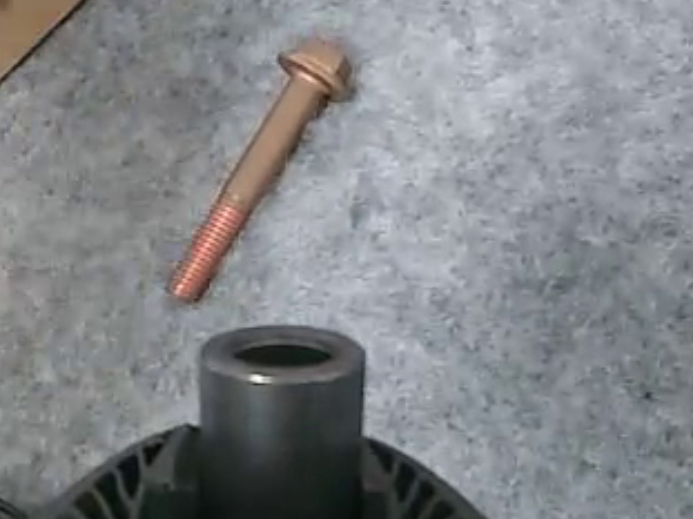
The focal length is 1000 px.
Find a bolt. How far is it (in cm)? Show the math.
Position in the image: (319, 67)
Opposite edges: (190, 245), (336, 45)
Apparent size = sqrt((336 - 190)**2 + (245 - 45)**2) = 248 px
True size ~ 6.3 cm
Depth = focal length * true size / apparent size = 1000 * 6.3 / 248 = 25.4 cm
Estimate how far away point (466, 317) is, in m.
0.235
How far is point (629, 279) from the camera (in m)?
0.226
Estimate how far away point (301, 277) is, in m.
0.252
